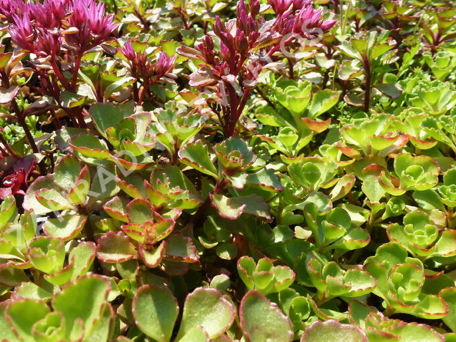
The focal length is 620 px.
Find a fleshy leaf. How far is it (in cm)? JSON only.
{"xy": [155, 312], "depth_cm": 19.7}
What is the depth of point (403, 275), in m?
0.21
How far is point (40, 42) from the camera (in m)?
0.24
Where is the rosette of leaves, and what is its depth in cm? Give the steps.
Location: (233, 176)
Endpoints: (189, 143), (270, 216)
Span in pixels = sqrt((270 - 189)^2 + (216 - 143)^2) = 109 px
Physical span ≈ 4.0 cm
Depth = focal length * physical span / span in pixels = 620 * 4.0 / 109 = 22.8 cm
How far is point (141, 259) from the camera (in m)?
0.21
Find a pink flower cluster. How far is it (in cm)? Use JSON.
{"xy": [58, 14], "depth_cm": 23.9}
